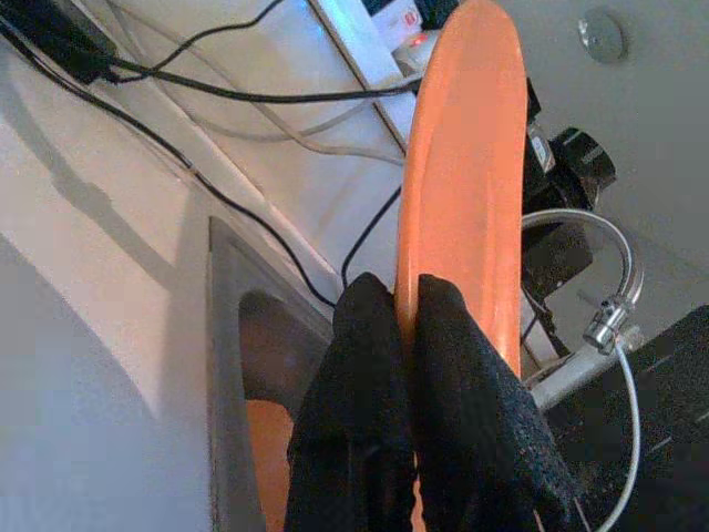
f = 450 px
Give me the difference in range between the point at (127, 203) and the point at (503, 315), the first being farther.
7.8 cm.

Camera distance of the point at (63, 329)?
19.1 cm.

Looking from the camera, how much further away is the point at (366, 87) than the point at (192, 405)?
24.2 cm.

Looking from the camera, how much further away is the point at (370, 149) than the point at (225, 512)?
31.4 cm.

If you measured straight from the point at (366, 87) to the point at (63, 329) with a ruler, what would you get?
38.4 cm.

